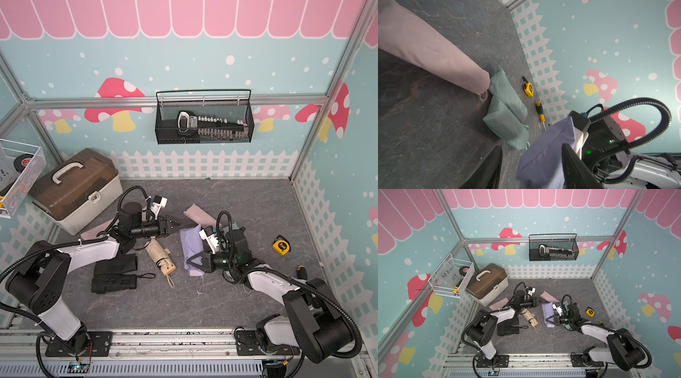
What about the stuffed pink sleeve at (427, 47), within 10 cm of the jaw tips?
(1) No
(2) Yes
1

